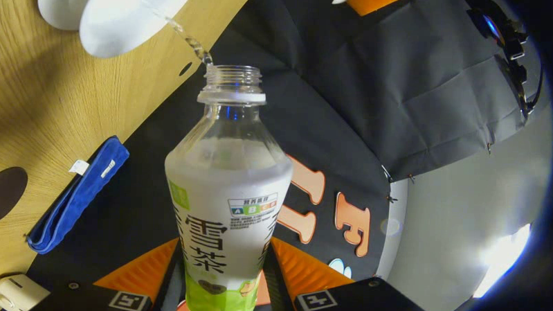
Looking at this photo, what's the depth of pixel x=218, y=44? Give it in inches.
I'd say 28 in.
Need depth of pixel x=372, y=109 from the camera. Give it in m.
Approximately 1.07 m.
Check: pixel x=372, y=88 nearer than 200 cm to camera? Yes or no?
yes
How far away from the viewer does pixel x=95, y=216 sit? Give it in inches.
The depth is 16 in.
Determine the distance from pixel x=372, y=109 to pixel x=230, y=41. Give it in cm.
The distance is about 79 cm.
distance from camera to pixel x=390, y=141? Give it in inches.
Depth: 50 in.
